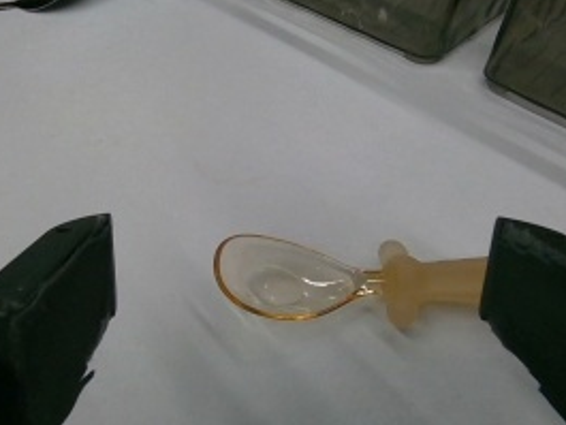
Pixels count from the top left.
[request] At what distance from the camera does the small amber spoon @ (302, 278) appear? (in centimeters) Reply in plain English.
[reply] The camera sees the small amber spoon @ (302, 278) at a depth of 14.8 cm.
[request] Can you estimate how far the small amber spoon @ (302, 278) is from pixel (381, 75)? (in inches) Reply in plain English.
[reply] As the crow flies, pixel (381, 75) to the small amber spoon @ (302, 278) is 4.4 in.
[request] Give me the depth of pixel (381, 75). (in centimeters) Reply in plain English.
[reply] In this image, the depth of pixel (381, 75) is roughly 21.4 cm.
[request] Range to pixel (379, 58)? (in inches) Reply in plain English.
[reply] The distance between the lens and pixel (379, 58) is 8.8 in.
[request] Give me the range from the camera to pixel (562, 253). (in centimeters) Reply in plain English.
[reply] Pixel (562, 253) is at a depth of 7.8 cm.
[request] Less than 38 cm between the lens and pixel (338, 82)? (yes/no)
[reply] Yes
